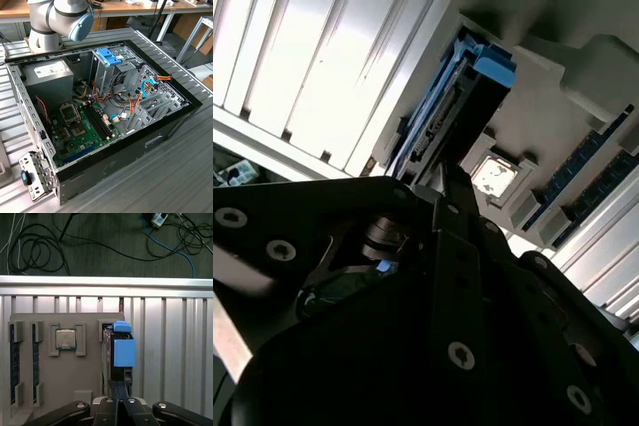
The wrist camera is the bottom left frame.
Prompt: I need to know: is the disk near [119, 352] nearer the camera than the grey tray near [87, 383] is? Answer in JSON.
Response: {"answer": true}

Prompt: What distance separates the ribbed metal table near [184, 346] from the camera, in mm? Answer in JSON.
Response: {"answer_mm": 333}

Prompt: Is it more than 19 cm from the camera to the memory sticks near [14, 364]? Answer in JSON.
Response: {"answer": true}

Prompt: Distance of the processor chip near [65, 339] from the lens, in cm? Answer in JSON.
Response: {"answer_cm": 30.4}

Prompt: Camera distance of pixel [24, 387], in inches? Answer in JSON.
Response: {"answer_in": 12.3}

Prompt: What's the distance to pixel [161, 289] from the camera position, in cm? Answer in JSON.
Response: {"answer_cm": 33.3}

